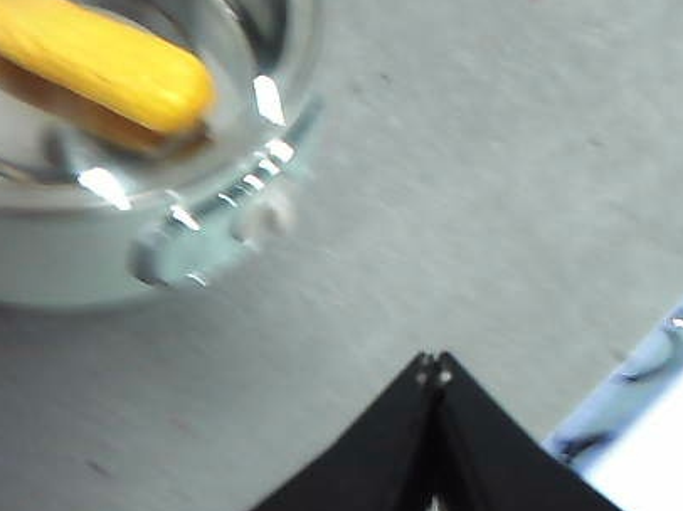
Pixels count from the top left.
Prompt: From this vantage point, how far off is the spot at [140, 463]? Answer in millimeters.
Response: Somewhere near 418 mm.

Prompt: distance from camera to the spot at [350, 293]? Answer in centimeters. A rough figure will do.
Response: 47 cm or so.

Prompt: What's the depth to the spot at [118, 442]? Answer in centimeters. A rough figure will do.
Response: 42 cm, roughly.

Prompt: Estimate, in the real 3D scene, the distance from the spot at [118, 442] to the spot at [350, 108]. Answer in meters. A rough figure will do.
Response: Around 0.25 m.

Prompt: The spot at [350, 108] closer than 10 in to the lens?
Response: nope

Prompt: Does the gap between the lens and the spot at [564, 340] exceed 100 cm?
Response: nope

